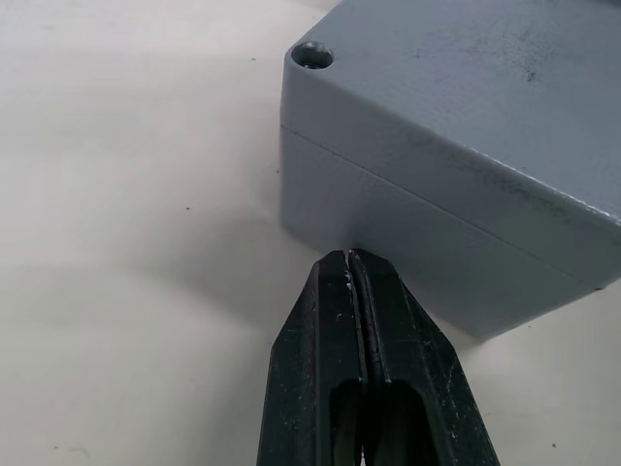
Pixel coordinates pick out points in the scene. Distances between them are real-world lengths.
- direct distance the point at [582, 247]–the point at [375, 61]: 2 in
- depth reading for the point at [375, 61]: 3 in
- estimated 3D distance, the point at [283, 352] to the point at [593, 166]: 2 in
